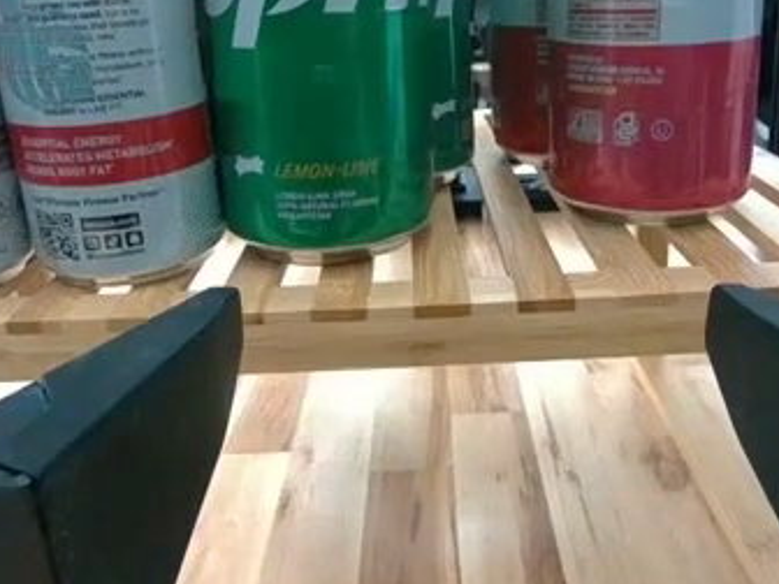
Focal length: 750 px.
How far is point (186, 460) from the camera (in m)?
0.086
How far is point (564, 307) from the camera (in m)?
0.198
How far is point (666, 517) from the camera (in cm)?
35.2
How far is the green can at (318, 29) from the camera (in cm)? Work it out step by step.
Actual span ≈ 6.3 cm
Endpoints: (205, 35), (429, 25)
Span in the image = √((429 − 205)² + (35 − 25)²) = 224 px
Depth = focal length × actual span / span in the image = 750 × 6.3 / 224 = 21.1 cm
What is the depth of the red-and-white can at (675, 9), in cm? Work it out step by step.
Actual span ≈ 6.2 cm
Endpoints: (548, 7), (759, 11)
Span in the image = √((759 − 548)² + (11 − 7)²) = 211 px
Depth = focal length × actual span / span in the image = 750 × 6.2 / 211 = 22.0 cm
